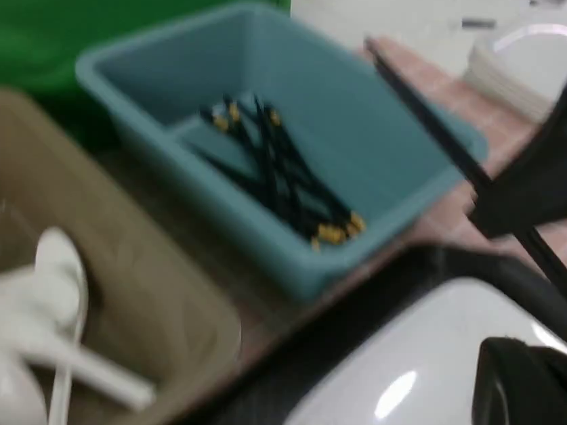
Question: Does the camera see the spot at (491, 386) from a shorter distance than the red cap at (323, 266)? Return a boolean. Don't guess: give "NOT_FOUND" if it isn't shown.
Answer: NOT_FOUND

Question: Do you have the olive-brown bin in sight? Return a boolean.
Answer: True

